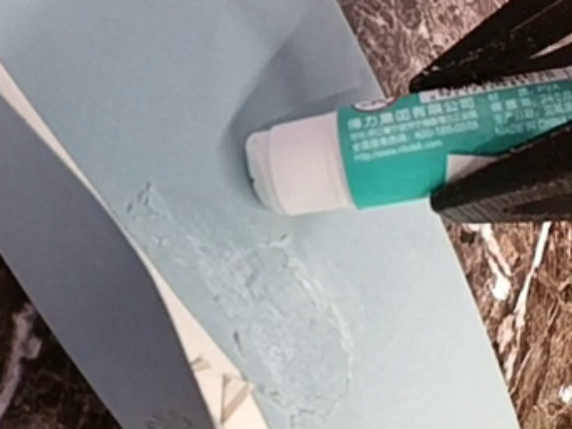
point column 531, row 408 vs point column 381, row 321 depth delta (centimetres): 5.5
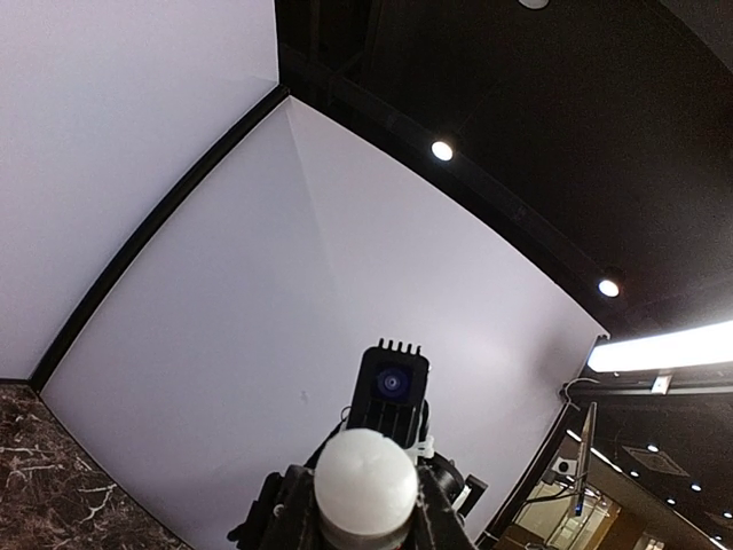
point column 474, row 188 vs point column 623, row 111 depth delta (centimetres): 118.5
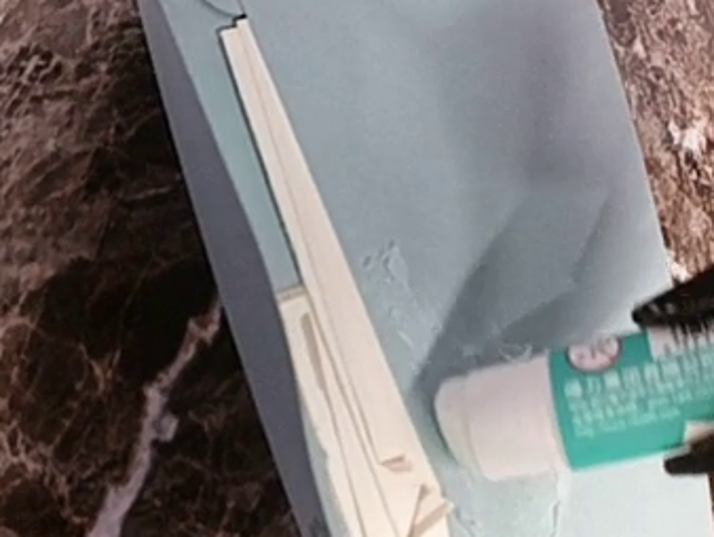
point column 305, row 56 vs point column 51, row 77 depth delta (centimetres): 2.1
